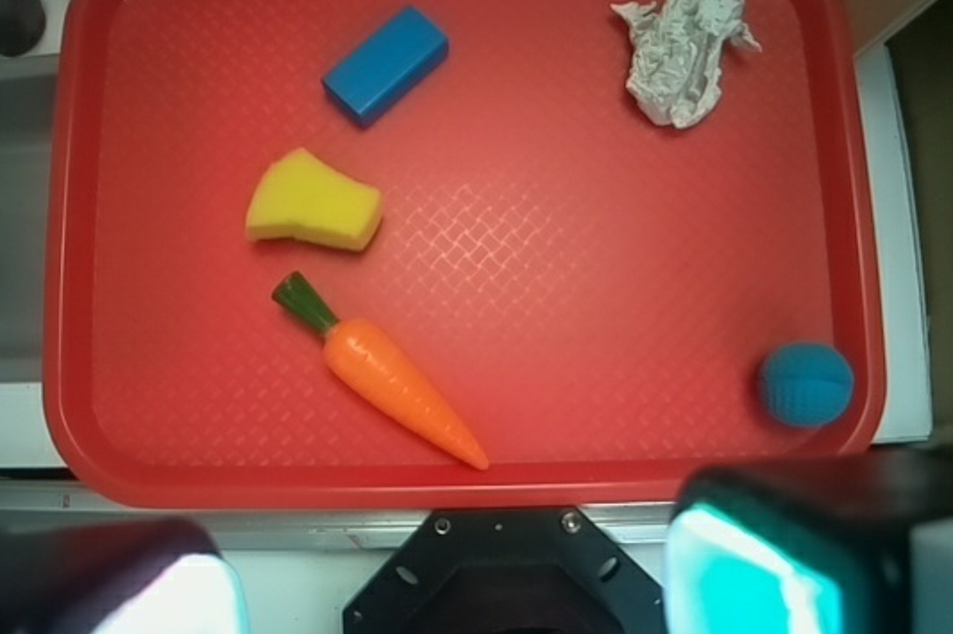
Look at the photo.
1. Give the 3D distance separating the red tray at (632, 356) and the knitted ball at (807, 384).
7.9cm
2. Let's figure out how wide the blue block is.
3.3cm
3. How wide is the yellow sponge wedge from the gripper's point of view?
3.7cm
